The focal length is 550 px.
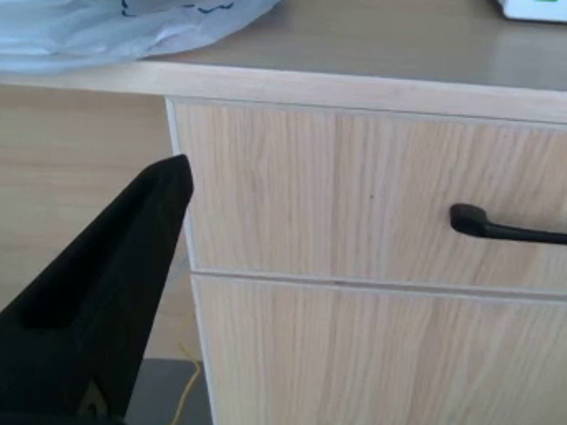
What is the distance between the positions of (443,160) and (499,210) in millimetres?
51

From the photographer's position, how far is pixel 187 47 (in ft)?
0.85

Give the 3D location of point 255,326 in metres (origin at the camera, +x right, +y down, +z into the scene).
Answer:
(-0.018, 0.081, 0.392)

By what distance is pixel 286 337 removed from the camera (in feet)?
1.30

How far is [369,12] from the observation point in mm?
329

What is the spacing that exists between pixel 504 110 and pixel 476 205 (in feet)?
0.21

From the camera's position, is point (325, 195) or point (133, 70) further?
point (325, 195)

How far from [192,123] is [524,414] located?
1.129 feet

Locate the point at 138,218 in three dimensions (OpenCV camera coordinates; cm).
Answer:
(-2.7, 0.1, 10.7)

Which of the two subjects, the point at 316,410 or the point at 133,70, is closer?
the point at 133,70

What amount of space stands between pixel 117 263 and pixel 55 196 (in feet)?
3.10

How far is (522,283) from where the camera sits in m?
0.33

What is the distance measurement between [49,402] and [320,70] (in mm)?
216

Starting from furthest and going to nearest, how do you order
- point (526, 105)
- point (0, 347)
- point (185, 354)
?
point (185, 354) > point (526, 105) > point (0, 347)

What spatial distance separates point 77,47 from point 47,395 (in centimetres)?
19.8

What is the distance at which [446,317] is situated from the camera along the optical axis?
36.1cm

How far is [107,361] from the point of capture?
0.09m

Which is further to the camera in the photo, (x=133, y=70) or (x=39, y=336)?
(x=133, y=70)

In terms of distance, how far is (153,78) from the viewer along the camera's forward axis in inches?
10.55

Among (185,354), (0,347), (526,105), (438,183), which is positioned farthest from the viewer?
(185,354)

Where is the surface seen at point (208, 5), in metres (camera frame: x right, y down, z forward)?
(-0.035, -0.100, 0.264)

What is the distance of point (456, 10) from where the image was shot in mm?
337

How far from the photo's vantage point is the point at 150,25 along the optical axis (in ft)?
0.82
